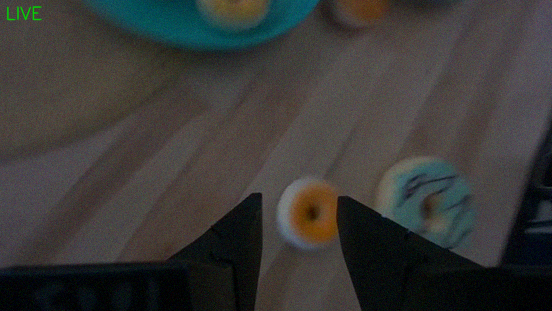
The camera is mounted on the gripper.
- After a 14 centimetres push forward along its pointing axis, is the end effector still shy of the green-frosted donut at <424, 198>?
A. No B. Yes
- A. No
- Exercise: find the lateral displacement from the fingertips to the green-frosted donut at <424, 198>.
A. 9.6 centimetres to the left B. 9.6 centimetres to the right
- B. 9.6 centimetres to the right
